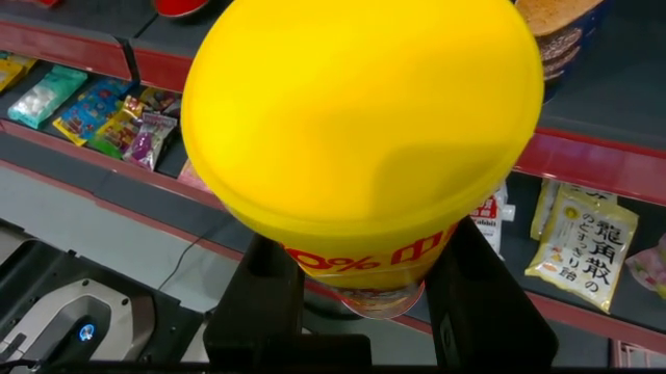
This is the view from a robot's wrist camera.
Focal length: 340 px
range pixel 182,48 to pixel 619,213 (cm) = 73.5
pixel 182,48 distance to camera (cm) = 35.4
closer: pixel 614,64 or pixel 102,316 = pixel 614,64
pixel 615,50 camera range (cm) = 27.5
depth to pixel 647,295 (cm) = 56.2
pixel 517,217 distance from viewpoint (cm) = 64.1
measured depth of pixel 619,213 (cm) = 60.1
